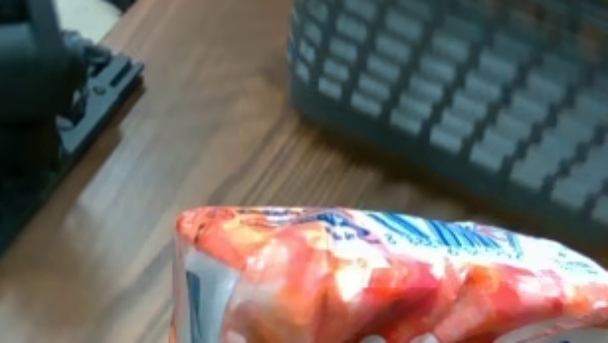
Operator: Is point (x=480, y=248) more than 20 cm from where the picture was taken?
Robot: nope
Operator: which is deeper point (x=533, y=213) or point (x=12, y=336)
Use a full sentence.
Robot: Of point (x=533, y=213) and point (x=12, y=336), the more distant from the viewpoint is point (x=533, y=213).
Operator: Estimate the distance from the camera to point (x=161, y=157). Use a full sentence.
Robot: The image puts point (x=161, y=157) at a depth of 52.9 cm.
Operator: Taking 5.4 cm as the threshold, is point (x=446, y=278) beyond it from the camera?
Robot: yep
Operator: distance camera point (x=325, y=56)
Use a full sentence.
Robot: The distance from the camera to point (x=325, y=56) comes out to 53.1 cm.
